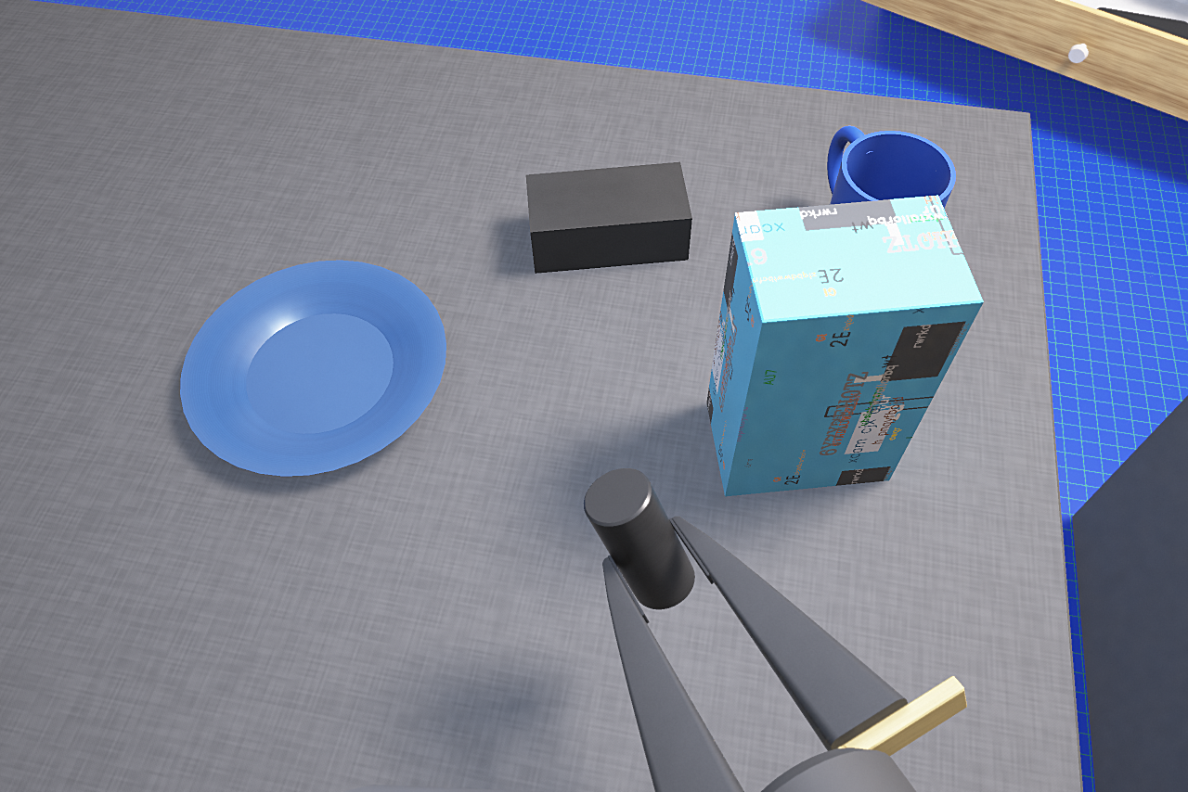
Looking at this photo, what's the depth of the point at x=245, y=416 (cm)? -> 56.6 centimetres
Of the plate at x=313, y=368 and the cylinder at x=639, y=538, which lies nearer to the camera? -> the cylinder
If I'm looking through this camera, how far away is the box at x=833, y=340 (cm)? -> 41.4 centimetres
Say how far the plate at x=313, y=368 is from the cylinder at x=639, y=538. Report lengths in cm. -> 30.8 centimetres
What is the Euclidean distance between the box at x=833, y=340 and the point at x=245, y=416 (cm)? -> 36.0 centimetres
